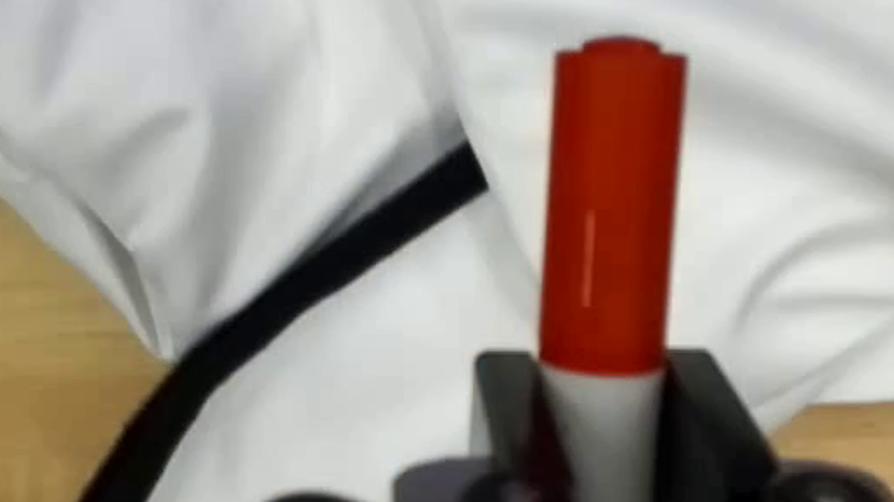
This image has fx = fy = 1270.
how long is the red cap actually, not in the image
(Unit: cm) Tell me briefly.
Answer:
Best guess, 4.0 cm.
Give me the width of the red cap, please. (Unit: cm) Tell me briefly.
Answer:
Best guess: 1.5 cm.
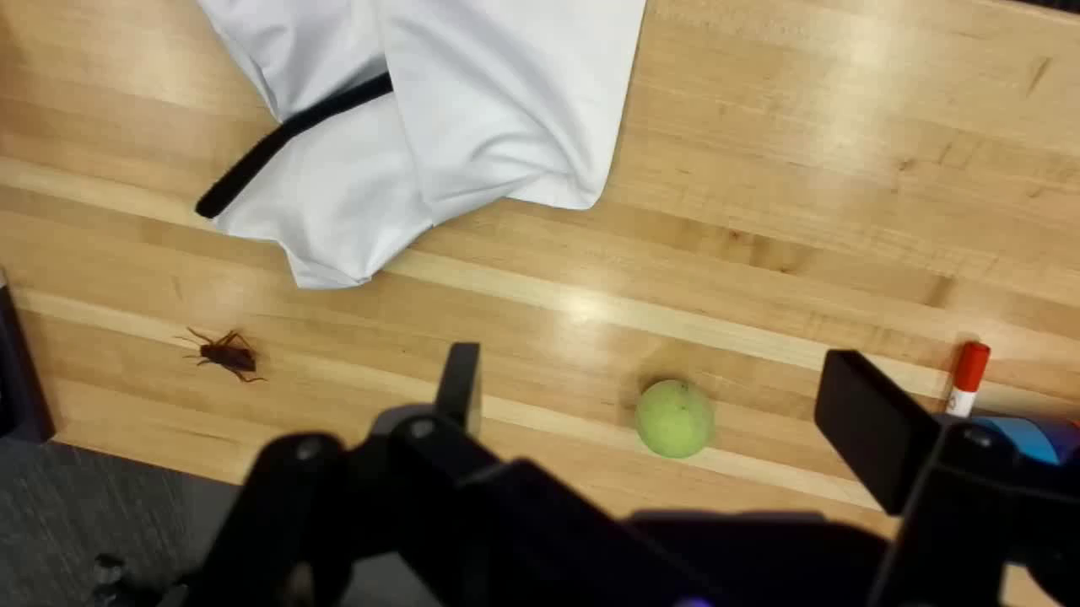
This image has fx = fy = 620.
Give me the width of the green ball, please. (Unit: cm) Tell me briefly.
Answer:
Best guess: 6.2 cm.
